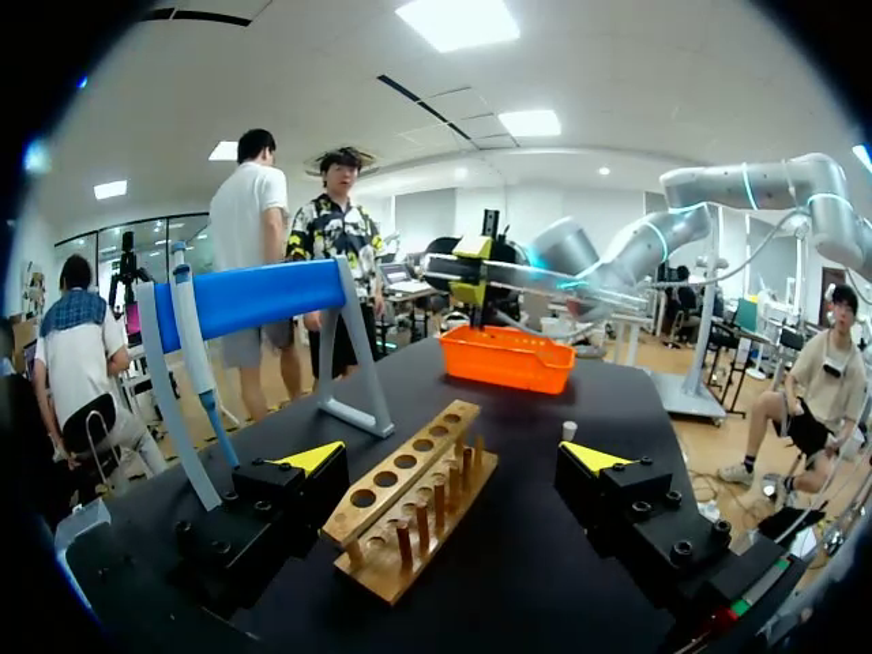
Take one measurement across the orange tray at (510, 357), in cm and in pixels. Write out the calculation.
True size ≈ 27.6 cm
Opposite edges: (442, 344), (570, 369)
Apparent size = √((570 − 442)² + (369 − 344)²) = 130 px
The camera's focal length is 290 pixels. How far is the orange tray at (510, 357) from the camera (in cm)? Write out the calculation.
Distance = focal length × true size ÷ apparent size = 290 × 27.6 ÷ 130 = 61.6 cm
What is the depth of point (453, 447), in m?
0.383
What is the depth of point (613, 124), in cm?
208.0
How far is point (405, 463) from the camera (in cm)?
26.2
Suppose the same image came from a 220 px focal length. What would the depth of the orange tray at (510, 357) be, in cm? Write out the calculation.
Distance = focal length × true size ÷ apparent size = 220 × 27.6 ÷ 130 = 46.7 cm
